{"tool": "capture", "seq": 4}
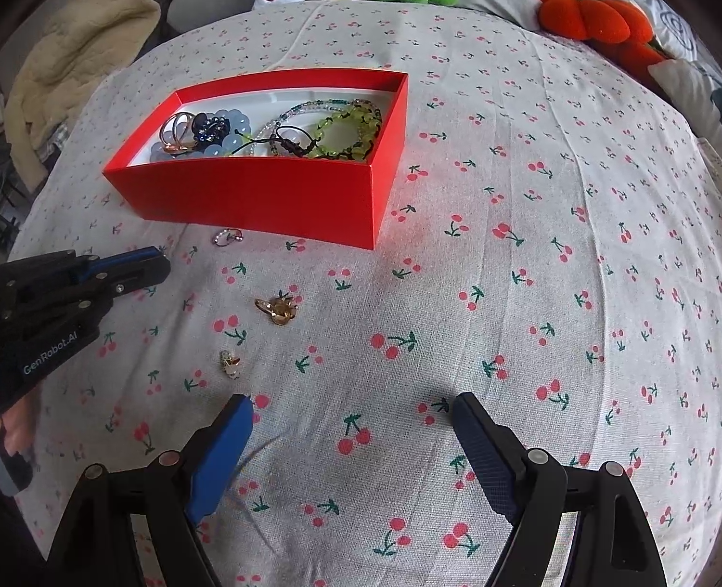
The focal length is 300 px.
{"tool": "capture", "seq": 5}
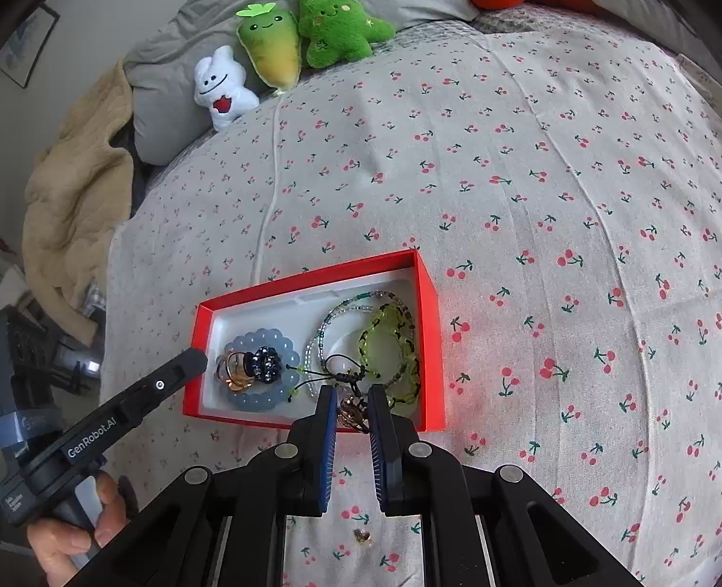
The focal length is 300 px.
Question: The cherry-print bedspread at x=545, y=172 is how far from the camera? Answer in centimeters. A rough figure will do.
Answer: 19 centimeters or so.

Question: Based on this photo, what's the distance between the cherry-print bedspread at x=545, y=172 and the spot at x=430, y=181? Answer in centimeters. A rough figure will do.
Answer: About 10 centimeters.

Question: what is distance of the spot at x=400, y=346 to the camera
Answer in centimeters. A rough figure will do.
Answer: It's about 15 centimeters away.

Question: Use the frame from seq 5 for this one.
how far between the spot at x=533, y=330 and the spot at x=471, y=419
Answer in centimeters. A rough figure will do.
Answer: approx 6 centimeters

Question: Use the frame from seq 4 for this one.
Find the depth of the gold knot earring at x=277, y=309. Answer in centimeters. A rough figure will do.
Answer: Its depth is about 14 centimeters.

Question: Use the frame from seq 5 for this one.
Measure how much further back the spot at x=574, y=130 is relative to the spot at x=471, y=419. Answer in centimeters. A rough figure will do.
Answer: Looks like 4 centimeters.

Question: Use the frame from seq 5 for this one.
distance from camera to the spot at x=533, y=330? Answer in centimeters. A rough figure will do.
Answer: I'd estimate 16 centimeters.

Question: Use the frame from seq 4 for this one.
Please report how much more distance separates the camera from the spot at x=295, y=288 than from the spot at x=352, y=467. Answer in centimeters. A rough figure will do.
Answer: Depth difference is 4 centimeters.

